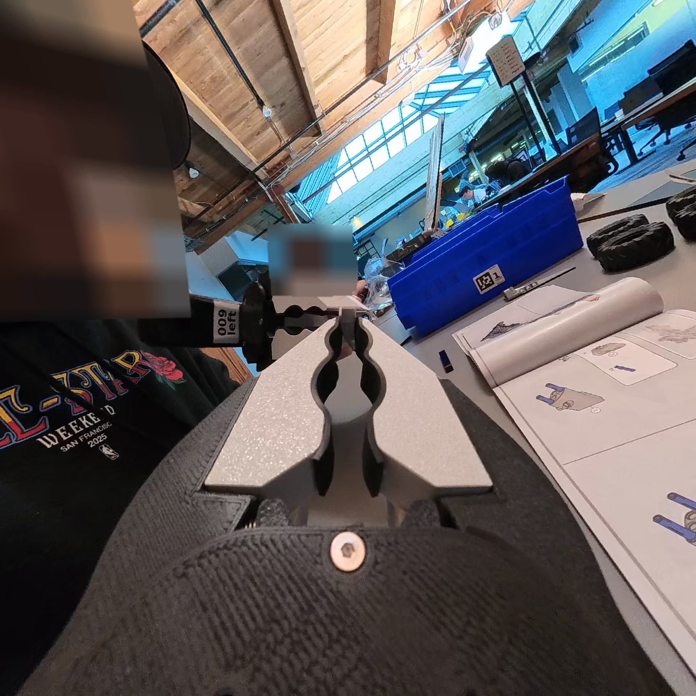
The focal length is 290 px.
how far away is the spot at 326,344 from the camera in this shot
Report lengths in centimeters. 11.1 centimeters
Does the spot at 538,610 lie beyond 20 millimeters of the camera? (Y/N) Y
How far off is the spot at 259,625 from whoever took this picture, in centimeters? 4.2 centimeters
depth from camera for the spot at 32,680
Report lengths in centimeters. 4.1 centimeters
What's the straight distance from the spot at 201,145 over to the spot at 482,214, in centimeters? 418.8 centimeters
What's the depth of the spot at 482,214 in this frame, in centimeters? 86.6 centimeters
